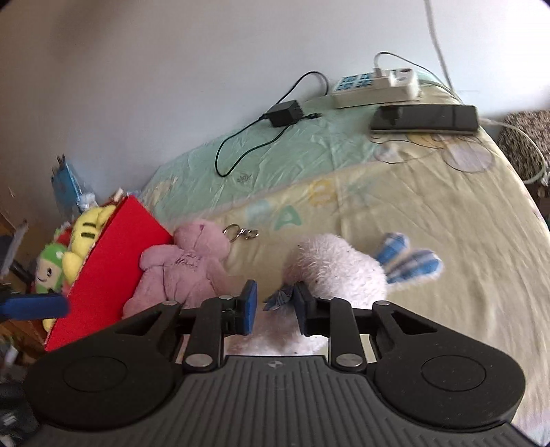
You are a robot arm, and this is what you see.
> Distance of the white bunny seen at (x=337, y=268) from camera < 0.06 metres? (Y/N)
N
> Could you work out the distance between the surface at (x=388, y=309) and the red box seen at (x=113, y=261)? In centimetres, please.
24.8 centimetres
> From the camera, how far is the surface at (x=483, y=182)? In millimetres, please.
200 millimetres
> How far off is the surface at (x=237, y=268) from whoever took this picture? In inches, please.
11.4 inches
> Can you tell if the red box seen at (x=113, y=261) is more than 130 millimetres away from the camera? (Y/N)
Y
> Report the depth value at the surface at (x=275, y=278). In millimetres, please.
254 millimetres
